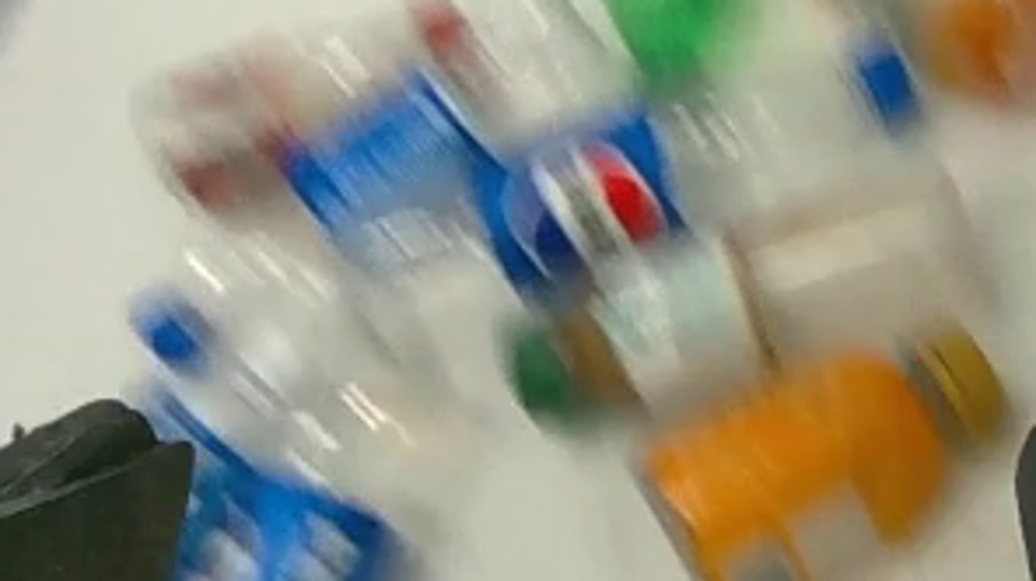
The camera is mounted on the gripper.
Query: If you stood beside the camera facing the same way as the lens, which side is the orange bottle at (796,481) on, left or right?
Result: Right
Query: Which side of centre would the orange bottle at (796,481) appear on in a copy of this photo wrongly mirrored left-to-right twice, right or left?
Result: Right
